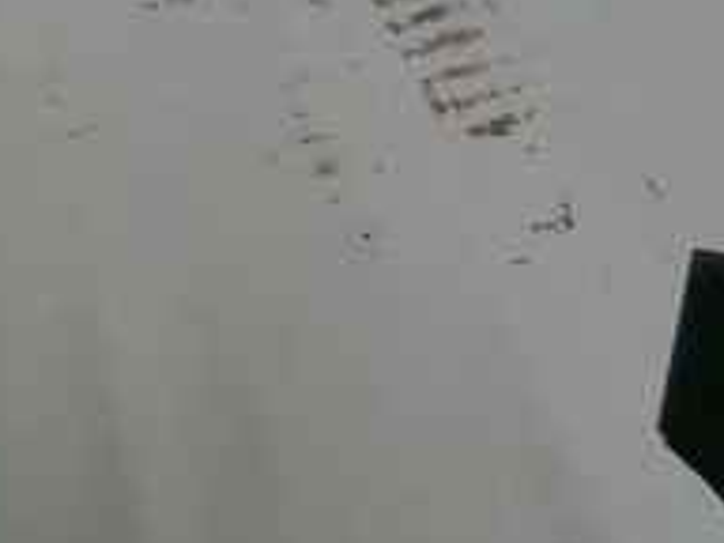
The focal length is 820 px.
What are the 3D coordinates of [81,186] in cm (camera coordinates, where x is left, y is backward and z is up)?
(7.4, -20.7, 2.2)

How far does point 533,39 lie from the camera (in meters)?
0.270

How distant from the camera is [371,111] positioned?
24.2 cm

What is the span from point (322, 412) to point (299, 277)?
36 mm

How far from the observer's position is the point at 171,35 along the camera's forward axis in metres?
0.237

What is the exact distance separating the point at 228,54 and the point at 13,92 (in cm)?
6.4

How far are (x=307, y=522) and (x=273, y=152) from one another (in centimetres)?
9.9

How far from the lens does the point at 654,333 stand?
23.1 centimetres

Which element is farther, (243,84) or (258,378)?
(243,84)

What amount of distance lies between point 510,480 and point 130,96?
0.141 metres

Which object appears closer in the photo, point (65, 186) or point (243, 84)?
point (65, 186)

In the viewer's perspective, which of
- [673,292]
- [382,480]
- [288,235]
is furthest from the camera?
[673,292]

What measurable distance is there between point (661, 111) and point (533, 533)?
139mm

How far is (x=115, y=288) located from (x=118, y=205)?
2.4 cm

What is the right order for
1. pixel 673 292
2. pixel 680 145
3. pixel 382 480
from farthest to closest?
pixel 680 145 → pixel 673 292 → pixel 382 480

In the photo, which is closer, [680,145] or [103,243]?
[103,243]

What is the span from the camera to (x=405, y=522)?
0.628 ft

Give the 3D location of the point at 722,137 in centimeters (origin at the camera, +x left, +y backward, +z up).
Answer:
(-10.6, -27.0, 4.1)

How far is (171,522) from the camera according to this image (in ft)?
0.582

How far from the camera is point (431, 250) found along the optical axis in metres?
0.225

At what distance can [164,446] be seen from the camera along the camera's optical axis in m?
0.184

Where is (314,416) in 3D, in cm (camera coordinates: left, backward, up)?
(1.2, -19.7, -3.4)

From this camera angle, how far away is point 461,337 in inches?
8.51
